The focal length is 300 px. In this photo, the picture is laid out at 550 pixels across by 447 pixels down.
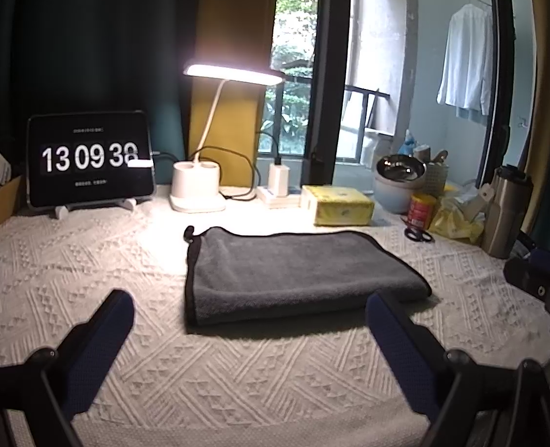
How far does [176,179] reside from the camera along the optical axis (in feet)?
1.797

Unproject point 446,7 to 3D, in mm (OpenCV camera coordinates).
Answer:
(1558, -1838, 1778)

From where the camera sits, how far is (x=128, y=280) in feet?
1.034

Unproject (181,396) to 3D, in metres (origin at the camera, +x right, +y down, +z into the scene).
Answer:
(-0.069, 0.135, 0.196)

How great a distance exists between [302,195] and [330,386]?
0.417 metres

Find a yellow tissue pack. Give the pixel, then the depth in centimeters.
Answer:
[340,205], 53.3 centimeters

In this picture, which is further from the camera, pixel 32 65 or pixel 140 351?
pixel 32 65

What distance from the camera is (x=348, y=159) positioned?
2505mm

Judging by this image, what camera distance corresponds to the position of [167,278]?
0.338m

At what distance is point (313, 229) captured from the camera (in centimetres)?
52.9

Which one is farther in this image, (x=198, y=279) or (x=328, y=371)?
(x=198, y=279)

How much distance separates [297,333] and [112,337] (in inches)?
8.84

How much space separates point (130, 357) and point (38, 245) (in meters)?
0.258

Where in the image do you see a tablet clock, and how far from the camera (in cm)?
(88, 160), 46.3 cm

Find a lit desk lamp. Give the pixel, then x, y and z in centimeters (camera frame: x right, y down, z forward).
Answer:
(201, 184), at (-14.0, -7.4, 55.6)

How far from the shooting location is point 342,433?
182 mm

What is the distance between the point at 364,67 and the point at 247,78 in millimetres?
2637

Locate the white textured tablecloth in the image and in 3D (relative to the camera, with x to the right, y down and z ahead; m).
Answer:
[54,287], at (-0.248, 0.076, 0.268)

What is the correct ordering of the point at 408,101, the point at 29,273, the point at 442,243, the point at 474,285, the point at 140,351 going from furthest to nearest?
the point at 408,101 → the point at 442,243 → the point at 474,285 → the point at 29,273 → the point at 140,351

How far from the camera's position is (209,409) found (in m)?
0.191

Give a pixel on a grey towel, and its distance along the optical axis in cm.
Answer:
[294,272], 37.1 cm

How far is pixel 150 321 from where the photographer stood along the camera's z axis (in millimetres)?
267
